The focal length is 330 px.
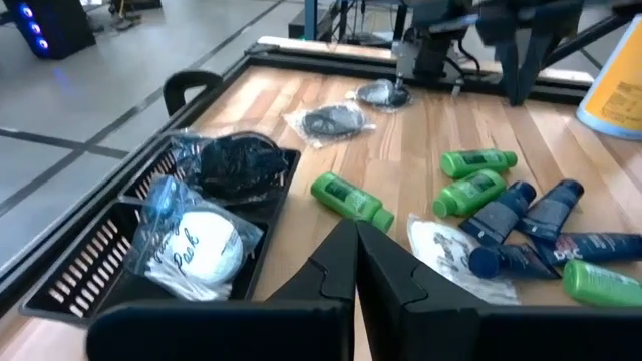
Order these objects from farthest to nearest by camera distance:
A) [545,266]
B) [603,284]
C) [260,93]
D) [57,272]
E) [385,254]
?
[260,93], [545,266], [603,284], [57,272], [385,254]

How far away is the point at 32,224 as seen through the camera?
153.8cm

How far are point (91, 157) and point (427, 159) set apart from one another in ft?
7.115

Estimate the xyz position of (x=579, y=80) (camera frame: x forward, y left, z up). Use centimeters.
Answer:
(66.3, -52.9, 21.1)

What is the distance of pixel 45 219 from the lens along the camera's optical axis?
1562 mm

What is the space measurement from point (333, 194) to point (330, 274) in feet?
1.005

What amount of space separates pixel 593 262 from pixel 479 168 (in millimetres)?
156

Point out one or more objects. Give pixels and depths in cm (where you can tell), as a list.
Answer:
- clear bag (236, 164)
- white packet (196, 246): 27.5 cm

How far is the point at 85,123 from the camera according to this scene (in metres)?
2.276

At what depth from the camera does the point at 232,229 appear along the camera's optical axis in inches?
10.84

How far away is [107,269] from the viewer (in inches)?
11.62

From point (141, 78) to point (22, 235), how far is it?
71.77 inches

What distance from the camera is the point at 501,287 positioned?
29.4 cm

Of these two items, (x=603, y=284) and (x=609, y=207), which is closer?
(x=603, y=284)

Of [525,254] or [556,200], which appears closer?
[525,254]

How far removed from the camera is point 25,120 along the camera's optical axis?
227.3cm

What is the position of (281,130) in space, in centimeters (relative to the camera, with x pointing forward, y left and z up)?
(51.4, 6.6, 8.2)

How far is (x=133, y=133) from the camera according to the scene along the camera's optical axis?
218.6cm
